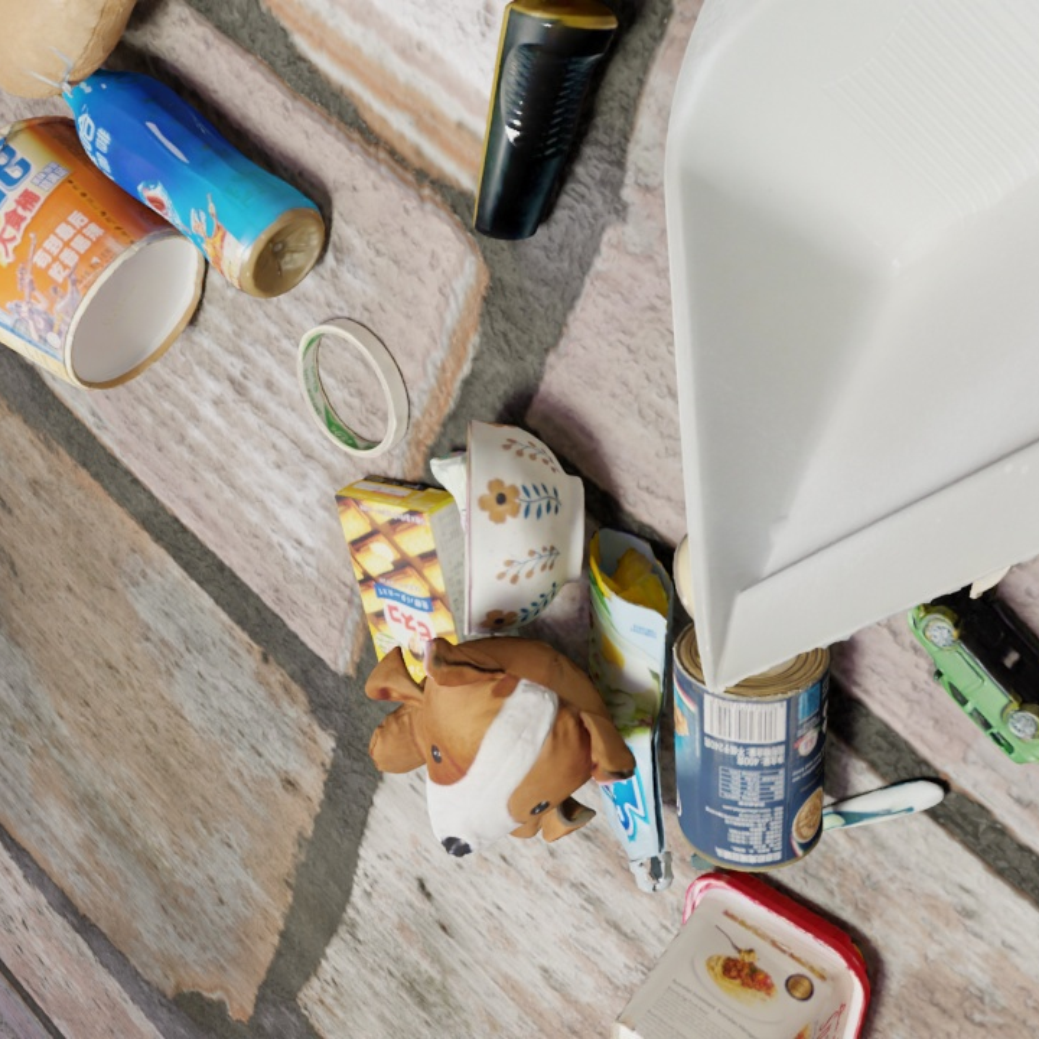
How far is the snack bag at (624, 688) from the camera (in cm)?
71.7
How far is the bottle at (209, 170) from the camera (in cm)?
77.8
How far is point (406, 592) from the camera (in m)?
0.82
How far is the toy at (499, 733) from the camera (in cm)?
70.5
